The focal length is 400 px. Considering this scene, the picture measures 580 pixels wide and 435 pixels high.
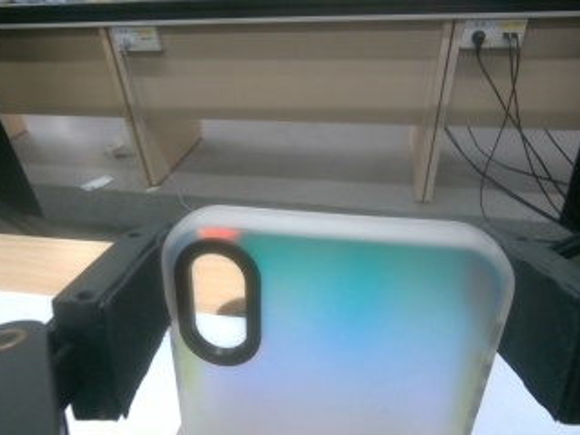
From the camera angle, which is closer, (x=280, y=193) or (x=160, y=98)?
(x=160, y=98)

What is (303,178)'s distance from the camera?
179.3cm

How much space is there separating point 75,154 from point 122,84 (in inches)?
31.89

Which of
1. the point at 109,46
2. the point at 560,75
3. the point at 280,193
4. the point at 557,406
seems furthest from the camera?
the point at 280,193

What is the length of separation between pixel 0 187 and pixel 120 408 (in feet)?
4.984

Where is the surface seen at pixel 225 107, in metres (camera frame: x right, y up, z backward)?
(-0.249, 0.424, -1.518)

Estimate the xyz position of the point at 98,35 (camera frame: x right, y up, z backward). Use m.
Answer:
(-0.686, 0.654, -1.394)

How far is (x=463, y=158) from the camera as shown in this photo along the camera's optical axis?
5.840 feet

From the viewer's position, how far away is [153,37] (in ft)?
4.501

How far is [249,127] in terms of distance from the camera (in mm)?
2302

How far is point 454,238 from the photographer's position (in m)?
0.077

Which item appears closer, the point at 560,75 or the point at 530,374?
the point at 530,374

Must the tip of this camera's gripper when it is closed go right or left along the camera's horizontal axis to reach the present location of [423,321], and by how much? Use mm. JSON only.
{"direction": "right", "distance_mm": 21}

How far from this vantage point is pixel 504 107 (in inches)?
51.62

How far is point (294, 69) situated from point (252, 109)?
22.5cm

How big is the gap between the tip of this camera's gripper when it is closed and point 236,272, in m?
0.274

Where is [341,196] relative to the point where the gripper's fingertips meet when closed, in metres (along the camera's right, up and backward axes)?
(0.208, 0.094, -1.546)

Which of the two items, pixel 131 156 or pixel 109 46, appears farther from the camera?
pixel 131 156

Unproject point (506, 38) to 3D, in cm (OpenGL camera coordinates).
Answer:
(65.2, 53.8, -118.8)

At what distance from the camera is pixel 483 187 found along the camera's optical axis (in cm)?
167.0

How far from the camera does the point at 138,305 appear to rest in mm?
81

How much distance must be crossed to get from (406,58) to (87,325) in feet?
4.636

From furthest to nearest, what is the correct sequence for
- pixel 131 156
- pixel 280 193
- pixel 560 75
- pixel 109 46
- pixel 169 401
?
pixel 131 156 > pixel 280 193 > pixel 109 46 > pixel 560 75 > pixel 169 401

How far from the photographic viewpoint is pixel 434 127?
55.98 inches

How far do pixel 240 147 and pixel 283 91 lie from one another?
682mm

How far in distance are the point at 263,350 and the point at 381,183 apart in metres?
1.699

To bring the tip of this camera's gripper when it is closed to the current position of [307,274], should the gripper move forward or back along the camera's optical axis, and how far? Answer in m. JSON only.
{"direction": "back", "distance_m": 0.032}
